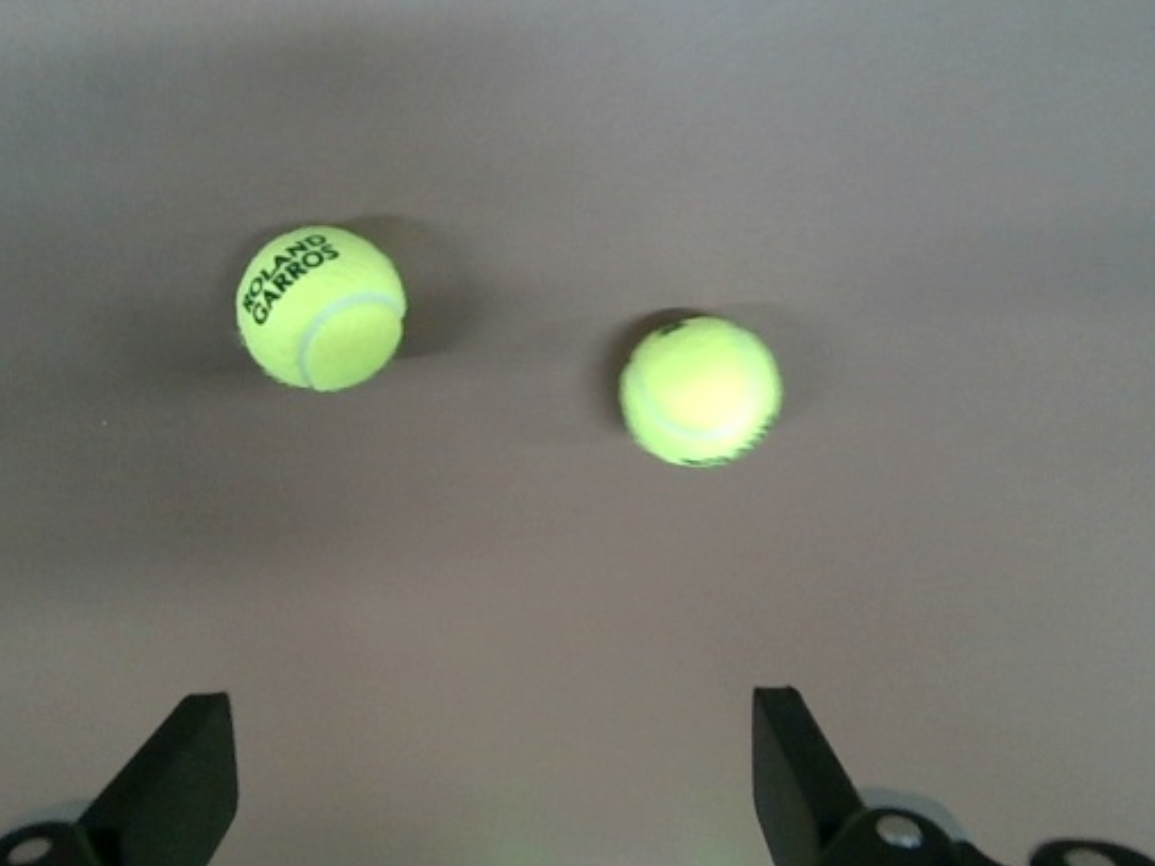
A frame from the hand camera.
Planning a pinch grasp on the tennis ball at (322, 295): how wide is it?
~65 mm

